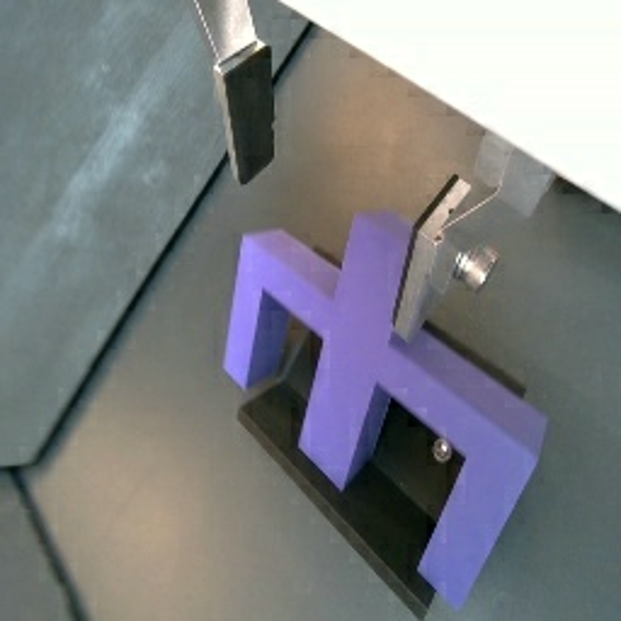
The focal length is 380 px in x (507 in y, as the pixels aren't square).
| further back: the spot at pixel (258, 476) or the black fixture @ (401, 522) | The spot at pixel (258, 476). |
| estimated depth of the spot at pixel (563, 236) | 0.224 m. |
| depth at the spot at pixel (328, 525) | 0.218 m. |
